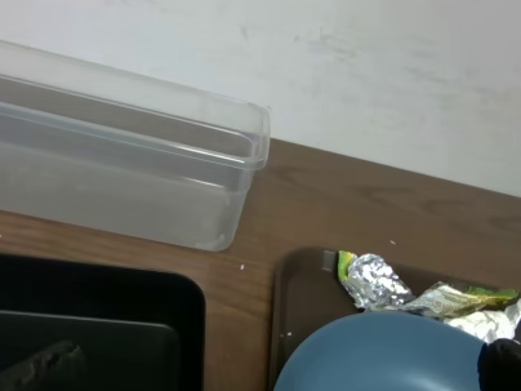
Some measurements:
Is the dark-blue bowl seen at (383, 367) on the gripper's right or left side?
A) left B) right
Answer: B
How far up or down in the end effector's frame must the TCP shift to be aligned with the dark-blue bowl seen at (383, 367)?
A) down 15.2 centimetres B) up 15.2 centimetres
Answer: A
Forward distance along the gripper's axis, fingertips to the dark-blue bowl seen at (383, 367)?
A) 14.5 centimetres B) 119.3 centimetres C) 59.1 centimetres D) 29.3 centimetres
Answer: A
